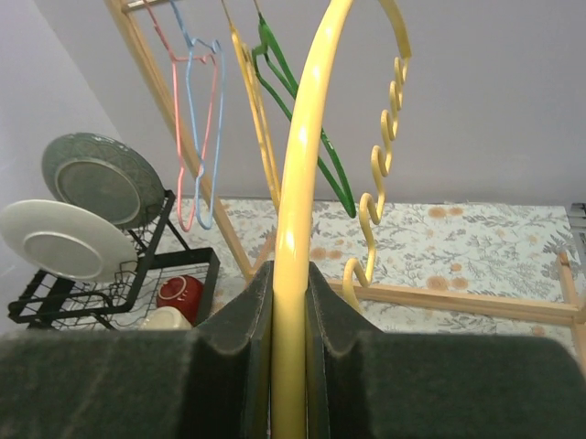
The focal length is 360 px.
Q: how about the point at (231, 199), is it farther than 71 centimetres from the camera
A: Yes
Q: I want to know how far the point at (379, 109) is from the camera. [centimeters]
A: It's about 76.1 centimetres away.
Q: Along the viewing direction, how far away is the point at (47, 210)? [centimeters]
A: Looks like 48.6 centimetres.
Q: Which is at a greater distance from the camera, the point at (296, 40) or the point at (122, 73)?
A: The point at (122, 73) is the farther one.
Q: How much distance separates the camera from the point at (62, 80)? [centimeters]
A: Maybe 89.9 centimetres.
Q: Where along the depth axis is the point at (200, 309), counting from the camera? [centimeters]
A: Roughly 70.0 centimetres from the viewpoint.
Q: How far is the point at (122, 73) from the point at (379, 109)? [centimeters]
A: The distance is about 65.0 centimetres.
